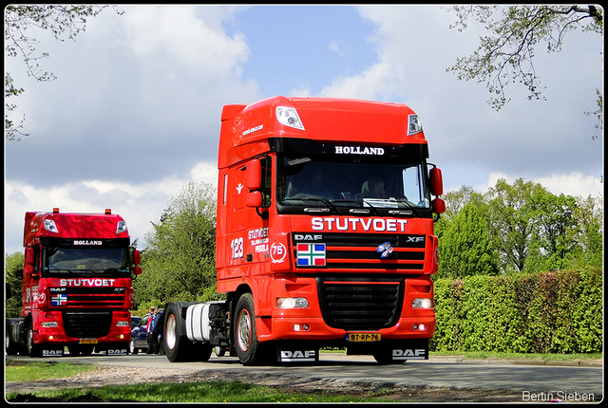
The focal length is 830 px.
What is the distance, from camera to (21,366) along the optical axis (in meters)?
17.0

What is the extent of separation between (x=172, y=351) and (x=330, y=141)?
7094 mm

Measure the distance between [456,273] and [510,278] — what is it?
3847 cm

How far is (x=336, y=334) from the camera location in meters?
13.1

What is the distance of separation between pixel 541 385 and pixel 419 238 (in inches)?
153

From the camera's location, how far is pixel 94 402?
8.92 m

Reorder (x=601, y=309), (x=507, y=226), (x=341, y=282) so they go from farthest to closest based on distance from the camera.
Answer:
(x=507, y=226), (x=601, y=309), (x=341, y=282)

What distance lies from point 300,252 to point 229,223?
8.85 ft

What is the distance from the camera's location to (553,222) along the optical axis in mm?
70438

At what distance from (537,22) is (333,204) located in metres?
8.67

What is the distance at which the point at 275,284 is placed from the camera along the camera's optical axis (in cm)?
1323

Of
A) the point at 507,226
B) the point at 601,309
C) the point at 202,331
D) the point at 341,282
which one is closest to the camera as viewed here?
the point at 341,282

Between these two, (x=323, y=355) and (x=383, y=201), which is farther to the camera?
(x=323, y=355)

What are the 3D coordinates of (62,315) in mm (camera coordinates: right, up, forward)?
(-6836, -3156, 23375)

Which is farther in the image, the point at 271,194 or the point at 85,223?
the point at 85,223

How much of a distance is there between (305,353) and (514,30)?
9.96m

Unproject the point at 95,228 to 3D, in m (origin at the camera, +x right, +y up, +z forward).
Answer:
(-5.94, -0.69, 23.55)

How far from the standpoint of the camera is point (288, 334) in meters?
13.0

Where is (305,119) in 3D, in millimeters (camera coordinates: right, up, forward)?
(23, 1396, 13570)

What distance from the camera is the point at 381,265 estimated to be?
13281 millimetres

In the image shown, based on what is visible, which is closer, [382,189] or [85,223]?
[382,189]

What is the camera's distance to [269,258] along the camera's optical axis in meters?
13.3

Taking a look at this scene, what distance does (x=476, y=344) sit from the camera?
25453 mm
